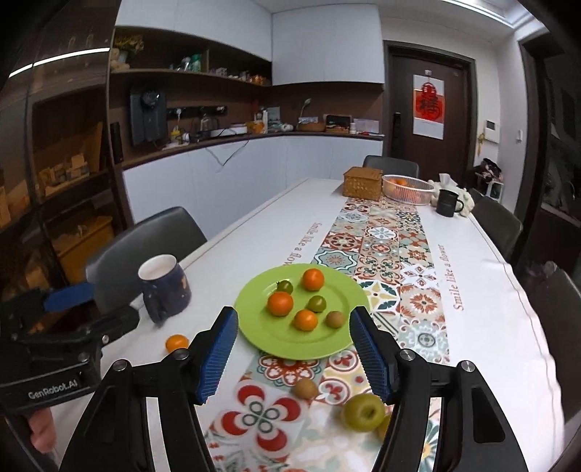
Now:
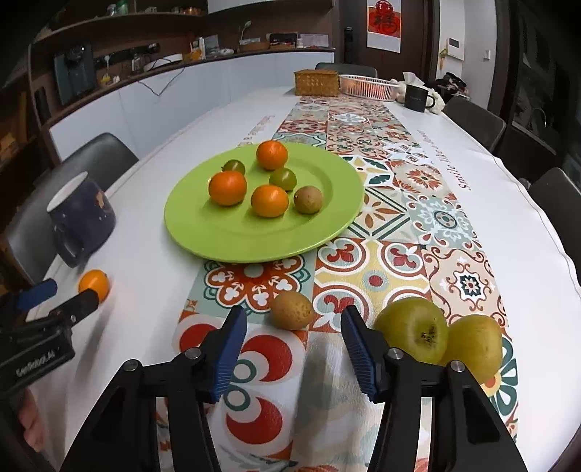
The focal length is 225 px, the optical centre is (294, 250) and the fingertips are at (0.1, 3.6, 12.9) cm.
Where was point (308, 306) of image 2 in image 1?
[315, 387]
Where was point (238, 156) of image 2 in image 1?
[289, 275]
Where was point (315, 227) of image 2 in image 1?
[330, 343]
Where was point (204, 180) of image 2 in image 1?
[262, 289]
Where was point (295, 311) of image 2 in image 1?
[308, 389]
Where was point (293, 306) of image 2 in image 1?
[307, 386]
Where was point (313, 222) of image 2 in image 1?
[330, 339]
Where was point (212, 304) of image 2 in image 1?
[261, 375]
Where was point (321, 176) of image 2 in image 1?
[344, 301]
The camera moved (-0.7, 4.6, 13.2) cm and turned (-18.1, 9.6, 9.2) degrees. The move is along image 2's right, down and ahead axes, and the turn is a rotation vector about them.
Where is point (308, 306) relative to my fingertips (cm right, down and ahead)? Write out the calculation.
Same point in image 1: (315, 387)
Lens distortion: too large to triangulate
Estimated depth ≈ 13.9 cm
Right of the camera = (x - centre x) · depth / focal length = (308 - 294) · 13.9 / 225 = 0.9 cm
Down from the camera = (y - centre y) · depth / focal length = (306 - 250) · 13.9 / 225 = 3.5 cm
From the fingertips = (right, down, depth) - fingertips = (0.9, 3.5, 13.9) - (0.1, 3.6, 12.9) = (0.8, -0.1, 1.0) cm
Is that point where the fingertips would close? maybe
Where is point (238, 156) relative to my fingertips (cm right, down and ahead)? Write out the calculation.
Same point in image 1: (289, 275)
Lens distortion: too large to triangulate
Estimated depth ≈ 29.0 cm
Right of the camera ≈ -7.8 cm
Down from the camera ≈ -13.2 cm
From the fingertips = (right, down, depth) - fingertips = (-7.8, -13.2, 29.0) - (0.1, 3.6, 12.9) = (-7.9, -16.8, 16.1) cm
Is that point where the fingertips would close? no
